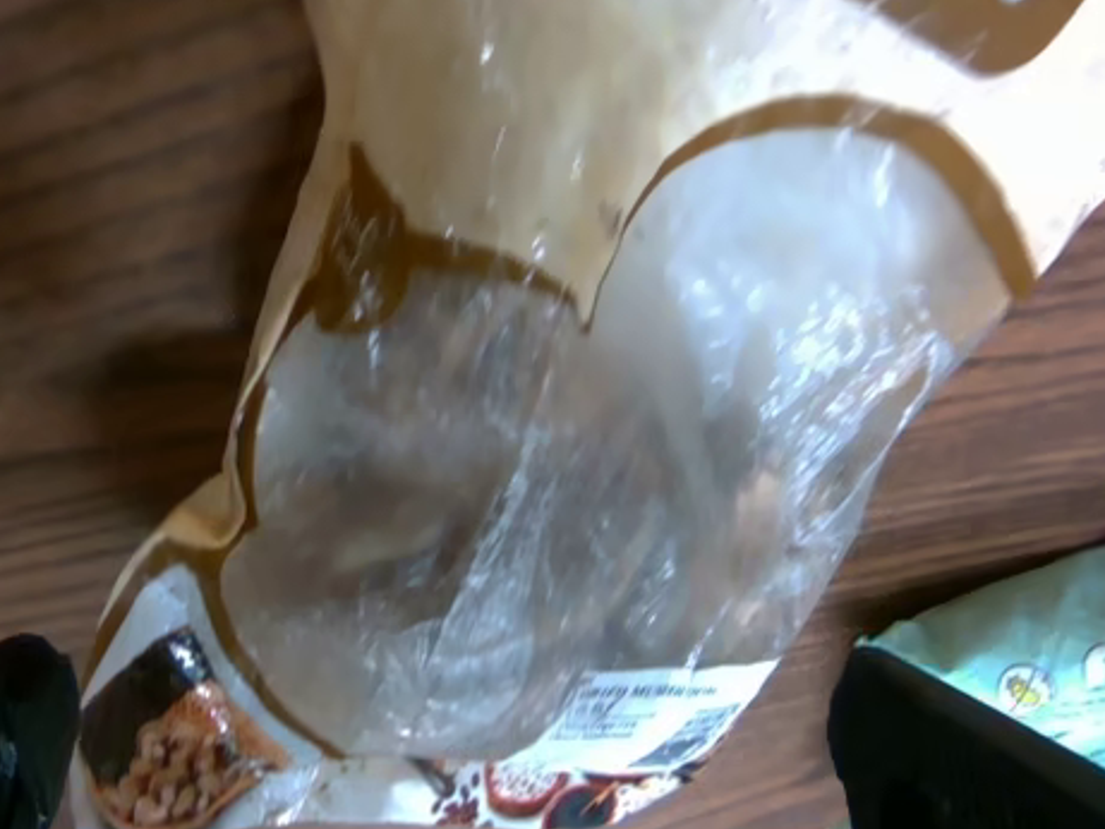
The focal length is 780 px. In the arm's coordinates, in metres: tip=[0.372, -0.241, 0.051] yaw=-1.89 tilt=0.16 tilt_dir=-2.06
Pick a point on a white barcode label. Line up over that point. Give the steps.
White barcode label: at (645, 698)
Spot straight below the gripper: (415, 579)
Error right in the picture ≈ 0.040 m
Error up in the picture ≈ -0.031 m
Picture right, in the arm's axes = (cos(yaw), sin(yaw)) = (cos(-1.89), sin(-1.89)) = (-0.314, -0.949)
Picture up, in the arm's axes = (-sin(yaw), cos(yaw)) = (0.949, -0.314)
Move = error right × picture right + error up × picture up = 0.040 × (-0.314, -0.949) + (-0.031) × (0.949, -0.314) = (-0.042, -0.028) m
New position = tip + move = (0.372, -0.241) + (-0.042, -0.028) = (0.330, -0.269) m
Length of the move = √((-0.042)² + (-0.028)²) = 0.050 m
Lined up before moving (within 0.02 m)? 0.050 ≥ 0.02, so no
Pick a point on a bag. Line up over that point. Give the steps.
Bag: at (562, 456)
Spot straight below the gripper: (415, 579)
Error right in the picture ≈ 0.020 m
Error up in the picture ≈ 0.019 m
Picture right, in the arm's axes = (cos(yaw), sin(yaw)) = (cos(-1.89), sin(-1.89)) = (-0.314, -0.949)
Picture up, in the arm's axes = (-sin(yaw), cos(yaw)) = (0.949, -0.314)
Move = error right × picture right + error up × picture up = 0.020 × (-0.314, -0.949) + 0.019 × (0.949, -0.314) = (0.012, -0.025) m
New position = tip + move = (0.372, -0.241) + (0.012, -0.025) = (0.384, -0.266) m
Length of the move = √(0.012² + (-0.025)²) = 0.028 m
Lined up before moving (within 0.02 m)? 0.028 ≥ 0.02, so no
